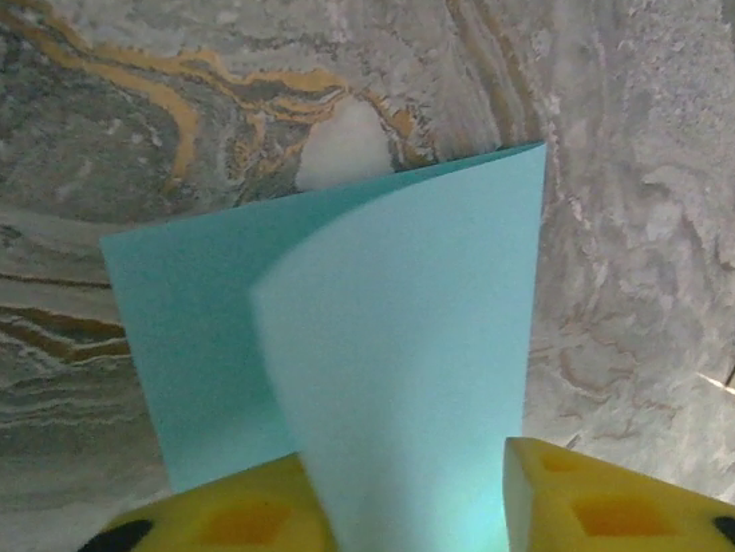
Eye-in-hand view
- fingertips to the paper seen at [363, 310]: 3 cm
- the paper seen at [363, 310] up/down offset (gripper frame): up by 2 cm
